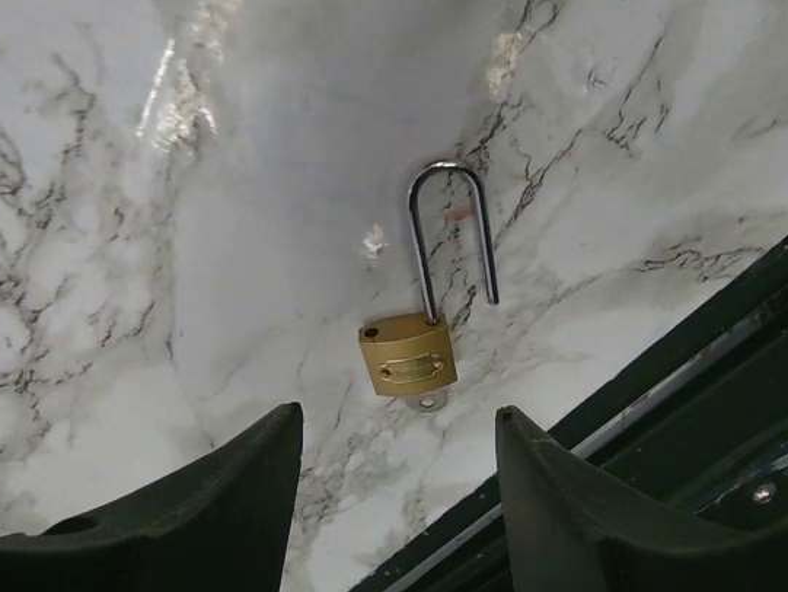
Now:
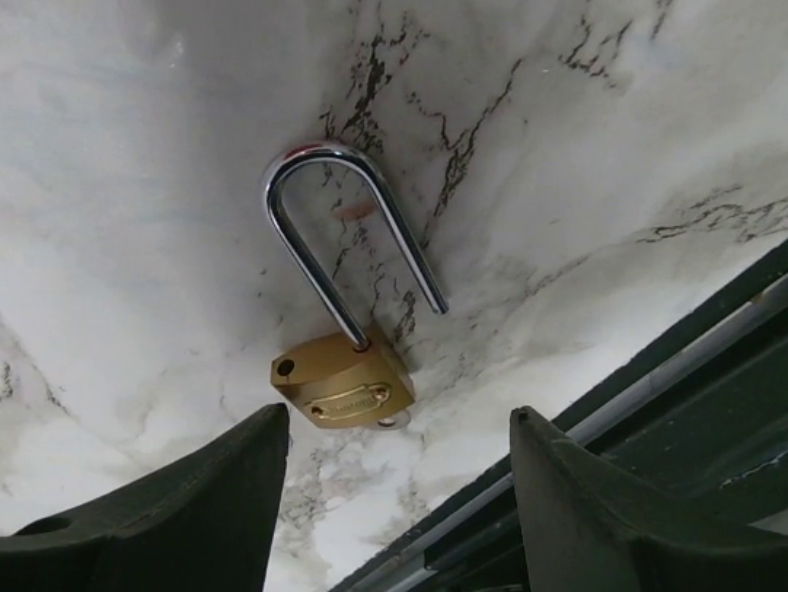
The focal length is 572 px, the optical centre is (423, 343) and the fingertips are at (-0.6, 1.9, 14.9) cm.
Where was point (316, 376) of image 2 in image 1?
[396, 338]
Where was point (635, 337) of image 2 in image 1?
[621, 355]
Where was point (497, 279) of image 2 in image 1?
[535, 284]
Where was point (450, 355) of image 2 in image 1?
[487, 349]
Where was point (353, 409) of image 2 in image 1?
[412, 375]
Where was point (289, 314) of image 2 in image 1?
[383, 291]
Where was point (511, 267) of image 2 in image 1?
[547, 276]
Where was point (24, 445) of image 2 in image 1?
[116, 390]
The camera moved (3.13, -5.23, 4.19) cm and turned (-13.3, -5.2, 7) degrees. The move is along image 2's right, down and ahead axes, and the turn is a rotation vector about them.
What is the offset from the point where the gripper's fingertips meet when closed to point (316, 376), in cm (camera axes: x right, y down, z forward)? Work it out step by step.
Match in image 1: (396, 338)
Lens distortion: small
Corrected for the turn = (396, 338) rotated by (13.3, 5.2, -7) degrees = (439, 203)
Parallax in y = 203 - 376 = -173 px
Pixels from centre = 203 - 343 = -140 px
Depth = (focal length * move down - pixels from centre * move ahead) / parallax = (572 * (-5.23) - (-140) * 4.19) / (-173) = (-2991.56 - (-586.6)) / (-173) = -2404.96 / (-173) = 13.9 cm
Right of the camera = (x - centre x) * depth / focal length = (316 - 423) * 13.9 / 572 = -2.6 cm
Down from the camera = (y - centre y) * depth / focal length = (376 - 343) * 13.9 / 572 = 0.8 cm
Offset = (right, down, depth) - fingertips = (-2.6, 0.8, 13.9) - (-0.6, 1.9, 14.9) = (-2.0, -1.1, -1.0) cm
Between the fingers? maybe
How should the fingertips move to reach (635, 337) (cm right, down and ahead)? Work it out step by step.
Match in image 1: (621, 355)
Lens distortion: small
Corrected for the turn = (621, 355) rotated by (13.3, 5.2, -7) degrees = (679, 189)
Parallax in y = 189 - 337 = -148 px
Pixels from centre = 189 - 343 = -154 px
Depth = (focal length * move down - pixels from centre * move ahead) / parallax = (572 * (-5.23) - (-154) * 4.19) / (-148) = (-2991.56 - (-645.26)) / (-148) = -2346.3 / (-148) = 15.9 cm
Right of the camera = (x - centre x) * depth / focal length = (635 - 423) * 15.9 / 572 = 5.9 cm
Down from the camera = (y - centre y) * depth / focal length = (337 - 343) * 15.9 / 572 = -0.2 cm
Offset = (right, down, depth) - fingertips = (5.9, -0.2, 15.9) - (-0.6, 1.9, 14.9) = (6.5, -2.1, 1.0) cm
Between the fingers? no
